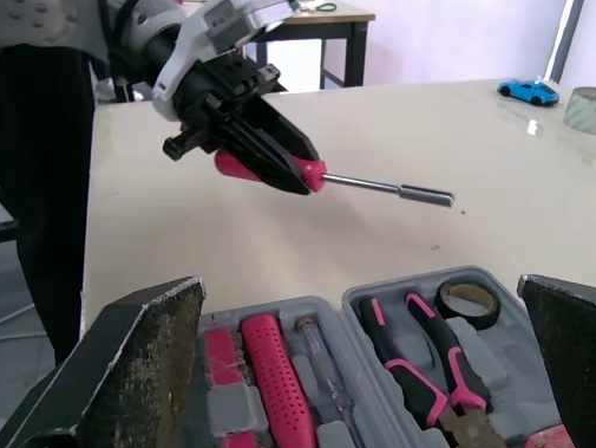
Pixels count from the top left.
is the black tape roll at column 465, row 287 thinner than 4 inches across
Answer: yes
